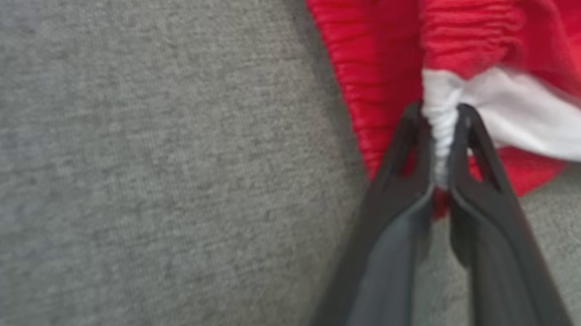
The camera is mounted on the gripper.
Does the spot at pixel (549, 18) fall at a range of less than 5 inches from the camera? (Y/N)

Y

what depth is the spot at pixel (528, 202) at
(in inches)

4.1

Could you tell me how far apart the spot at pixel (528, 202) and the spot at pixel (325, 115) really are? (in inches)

2.0

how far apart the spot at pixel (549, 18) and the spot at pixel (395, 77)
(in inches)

1.5

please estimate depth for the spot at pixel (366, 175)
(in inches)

4.0

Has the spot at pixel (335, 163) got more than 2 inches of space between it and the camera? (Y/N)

Y

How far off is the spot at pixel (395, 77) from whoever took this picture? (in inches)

4.2

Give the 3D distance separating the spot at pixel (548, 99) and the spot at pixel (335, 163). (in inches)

2.2

